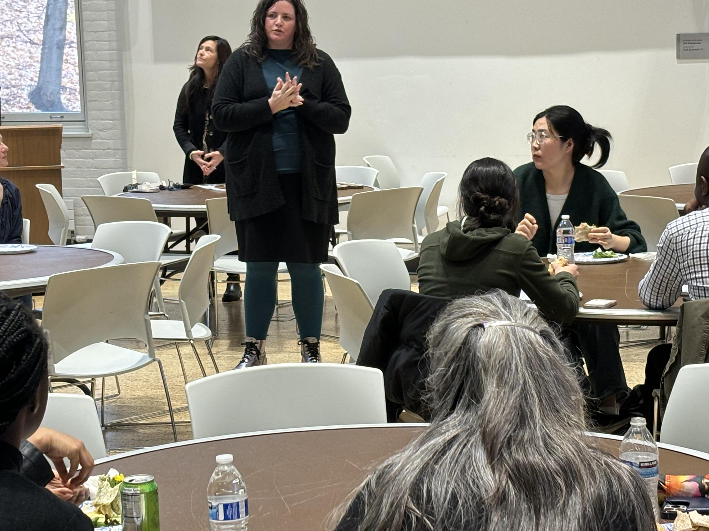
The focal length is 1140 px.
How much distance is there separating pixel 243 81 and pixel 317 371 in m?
2.45

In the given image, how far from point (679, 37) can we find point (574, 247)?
422 cm

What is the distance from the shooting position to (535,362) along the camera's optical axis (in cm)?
144

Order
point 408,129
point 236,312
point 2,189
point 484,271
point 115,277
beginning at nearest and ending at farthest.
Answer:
point 484,271 < point 115,277 < point 2,189 < point 236,312 < point 408,129

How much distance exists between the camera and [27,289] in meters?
4.45

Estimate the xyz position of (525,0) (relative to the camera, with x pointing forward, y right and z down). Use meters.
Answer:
(8.70, 1.30, -2.02)

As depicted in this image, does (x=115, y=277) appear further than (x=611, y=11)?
No

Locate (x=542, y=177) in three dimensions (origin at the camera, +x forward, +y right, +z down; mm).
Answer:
(4980, 816, -385)

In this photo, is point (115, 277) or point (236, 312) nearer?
point (115, 277)

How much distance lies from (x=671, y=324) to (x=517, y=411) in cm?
252

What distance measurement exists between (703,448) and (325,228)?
2737 mm

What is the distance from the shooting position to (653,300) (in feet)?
12.5

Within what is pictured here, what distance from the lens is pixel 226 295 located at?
7680 mm

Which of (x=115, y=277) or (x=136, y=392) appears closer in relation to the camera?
(x=115, y=277)

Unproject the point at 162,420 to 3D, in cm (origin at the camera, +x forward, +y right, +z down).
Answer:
(530, -89, 72)

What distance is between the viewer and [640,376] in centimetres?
585

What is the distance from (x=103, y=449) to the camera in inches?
111

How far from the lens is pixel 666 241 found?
3.71 meters

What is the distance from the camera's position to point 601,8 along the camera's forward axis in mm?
8561

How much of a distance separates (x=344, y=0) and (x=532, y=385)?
26.0ft

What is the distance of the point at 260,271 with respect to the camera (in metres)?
5.36

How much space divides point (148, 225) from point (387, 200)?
1.60 meters

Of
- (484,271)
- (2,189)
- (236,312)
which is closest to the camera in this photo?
(484,271)
